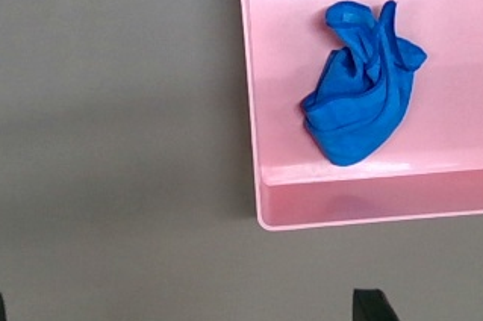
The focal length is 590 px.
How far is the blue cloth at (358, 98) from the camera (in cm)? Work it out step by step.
Physical size ≈ 17.3 cm
Opposite edges: (340, 165), (384, 3)
Apparent size = √((384 - 340)² + (165 - 3)²) = 168 px
Distance = focal length × physical size / apparent size = 590 × 17.3 / 168 = 60.8 cm
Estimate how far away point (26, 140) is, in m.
0.63
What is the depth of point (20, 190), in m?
0.64
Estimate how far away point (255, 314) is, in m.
0.66
